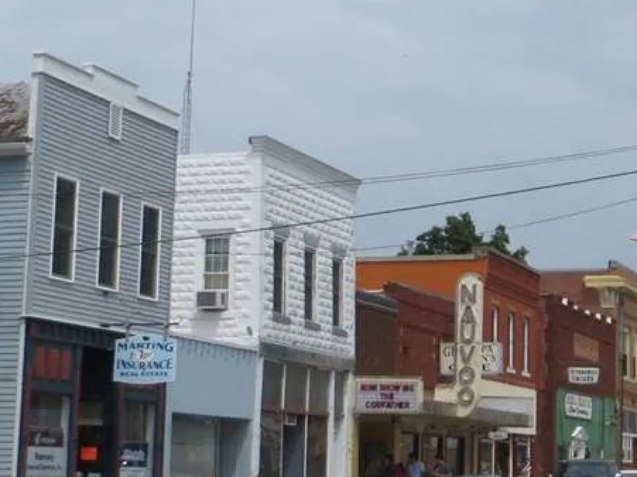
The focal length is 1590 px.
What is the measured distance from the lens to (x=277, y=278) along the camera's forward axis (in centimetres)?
3561

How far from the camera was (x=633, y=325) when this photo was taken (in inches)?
2741

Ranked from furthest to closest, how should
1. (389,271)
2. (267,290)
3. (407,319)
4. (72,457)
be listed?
1. (389,271)
2. (407,319)
3. (267,290)
4. (72,457)

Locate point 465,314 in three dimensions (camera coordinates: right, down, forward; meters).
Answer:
(4.02, 2.07, 43.64)

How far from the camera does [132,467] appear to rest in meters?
30.3

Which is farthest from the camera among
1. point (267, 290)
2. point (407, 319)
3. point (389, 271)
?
point (389, 271)

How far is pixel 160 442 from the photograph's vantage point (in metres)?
31.2

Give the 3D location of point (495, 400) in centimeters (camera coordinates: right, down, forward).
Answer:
(532, 487, 4800)

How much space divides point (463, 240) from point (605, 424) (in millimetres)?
17389

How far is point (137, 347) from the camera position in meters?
28.4

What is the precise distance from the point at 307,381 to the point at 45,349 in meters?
10.5

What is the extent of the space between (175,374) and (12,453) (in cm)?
414

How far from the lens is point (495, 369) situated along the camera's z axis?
42620mm

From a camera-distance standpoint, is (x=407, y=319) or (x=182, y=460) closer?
(x=182, y=460)

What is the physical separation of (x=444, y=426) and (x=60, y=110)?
20069 millimetres

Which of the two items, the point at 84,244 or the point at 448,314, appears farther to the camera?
the point at 448,314

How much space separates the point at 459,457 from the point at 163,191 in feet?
61.0

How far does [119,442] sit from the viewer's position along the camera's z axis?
2987 centimetres

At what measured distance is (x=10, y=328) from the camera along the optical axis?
2725 cm

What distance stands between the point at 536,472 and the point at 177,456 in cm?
2482

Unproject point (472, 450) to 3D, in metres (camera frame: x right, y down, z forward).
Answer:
(4.65, 6.42, 48.10)

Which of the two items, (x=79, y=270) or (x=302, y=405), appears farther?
(x=302, y=405)

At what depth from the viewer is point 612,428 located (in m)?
65.7
